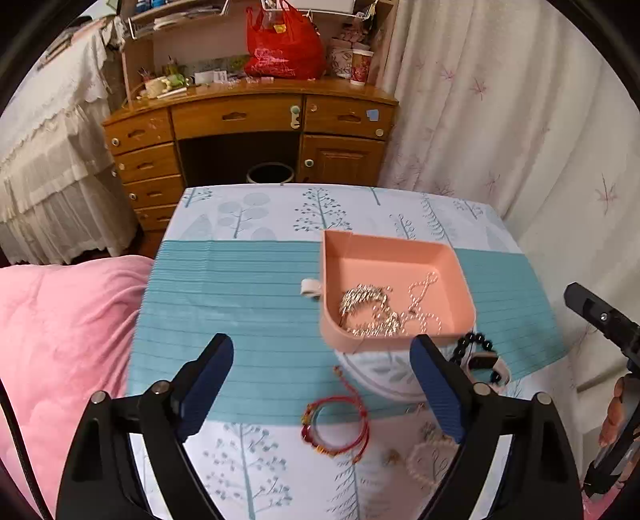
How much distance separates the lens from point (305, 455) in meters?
0.18

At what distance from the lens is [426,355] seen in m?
0.09

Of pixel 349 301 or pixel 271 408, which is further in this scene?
pixel 349 301

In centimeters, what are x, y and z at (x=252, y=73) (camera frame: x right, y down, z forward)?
(-27.2, -81.5, 73.9)

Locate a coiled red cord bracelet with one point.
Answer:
(338,426)

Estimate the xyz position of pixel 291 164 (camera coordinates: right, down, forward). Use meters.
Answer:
(-0.139, -0.557, 1.193)

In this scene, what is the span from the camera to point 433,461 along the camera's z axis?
0.18 meters

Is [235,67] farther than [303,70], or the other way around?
[235,67]

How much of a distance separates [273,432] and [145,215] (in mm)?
1204

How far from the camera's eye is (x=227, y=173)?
124.5cm

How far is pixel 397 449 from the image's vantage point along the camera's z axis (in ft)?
0.61

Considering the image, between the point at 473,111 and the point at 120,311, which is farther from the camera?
the point at 473,111

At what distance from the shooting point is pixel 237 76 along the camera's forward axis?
2.477 feet

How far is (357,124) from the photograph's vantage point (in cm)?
78.6

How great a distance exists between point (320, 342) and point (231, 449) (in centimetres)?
14.5

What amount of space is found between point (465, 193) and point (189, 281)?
0.69m

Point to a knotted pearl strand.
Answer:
(413, 309)

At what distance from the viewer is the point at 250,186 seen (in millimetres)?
397

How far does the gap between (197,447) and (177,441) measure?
0.19m
